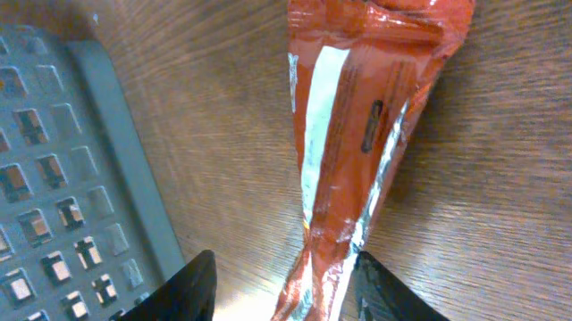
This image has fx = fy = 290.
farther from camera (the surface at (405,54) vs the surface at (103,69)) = The surface at (103,69).
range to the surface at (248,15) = 130 millimeters.
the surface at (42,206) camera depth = 228 millimeters.
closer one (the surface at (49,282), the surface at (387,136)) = The surface at (387,136).
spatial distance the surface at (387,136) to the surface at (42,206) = 268 millimeters.
